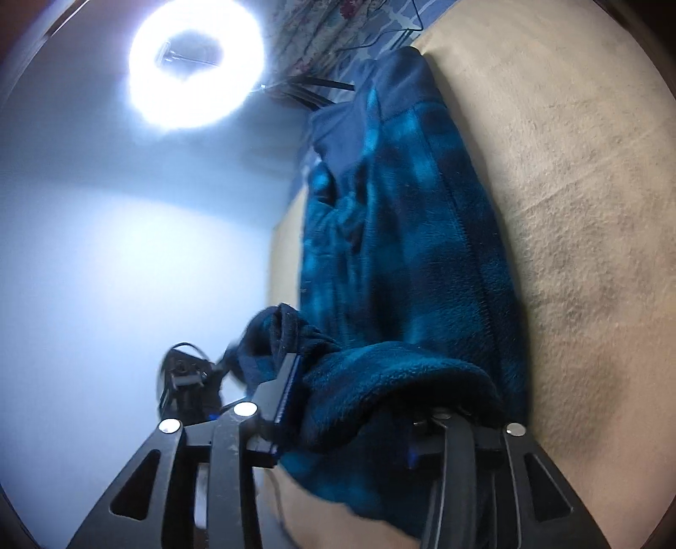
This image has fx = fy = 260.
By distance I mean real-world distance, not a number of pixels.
The direct distance between the point at (363, 249) and the point at (329, 292) works out to 0.077m.
The point at (545, 245) sits 0.103m from the camera.
Of the point at (358, 123) and the point at (363, 249), the one with the larger depth is the point at (358, 123).
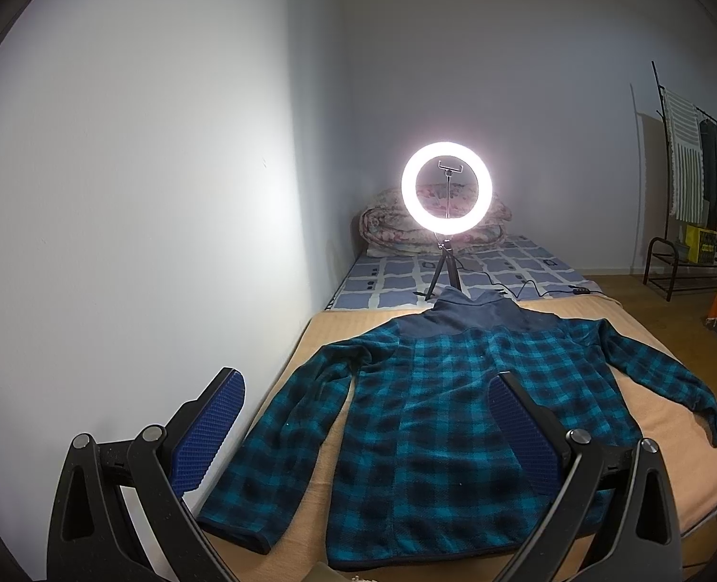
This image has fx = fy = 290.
The direct distance between the point at (309, 143) and the point at (223, 463) works out to 0.892m.
The point at (223, 463) sits 0.385m from the camera.
Of the point at (309, 143) and the point at (553, 173), the one with the larger depth is the point at (553, 173).
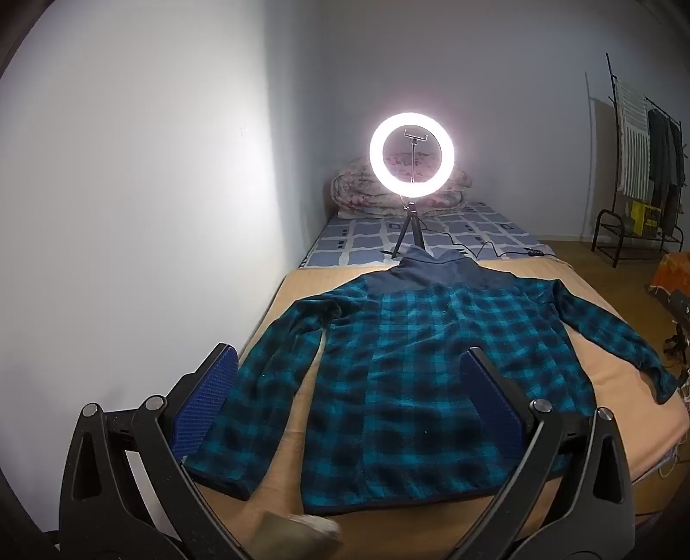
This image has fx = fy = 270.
The direct distance between the point at (330, 377) and the point at (470, 148) works out to 1.811m.
The point at (442, 157) sits 0.767m from the camera.
Of the point at (467, 238) and the point at (146, 218), the one with the larger depth is the point at (467, 238).
